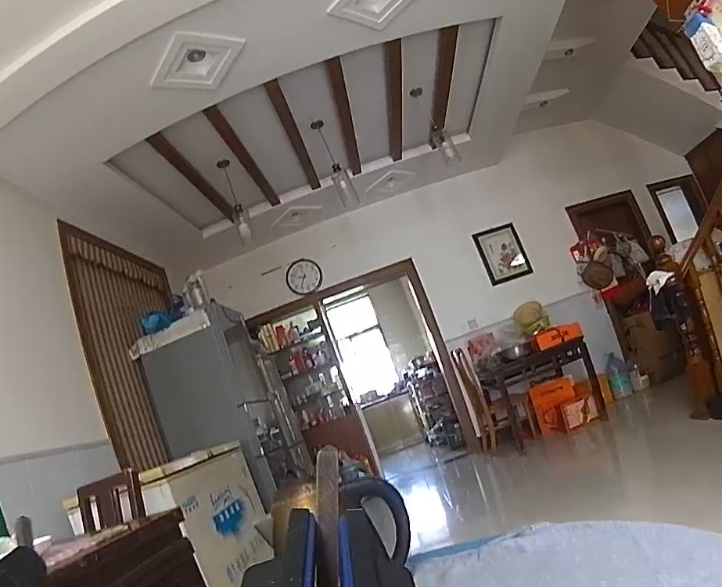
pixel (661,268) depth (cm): 272
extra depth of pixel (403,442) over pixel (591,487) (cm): 259
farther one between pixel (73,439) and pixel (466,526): pixel (466,526)
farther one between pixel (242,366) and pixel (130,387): pixel (242,366)
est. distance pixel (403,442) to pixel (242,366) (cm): 232
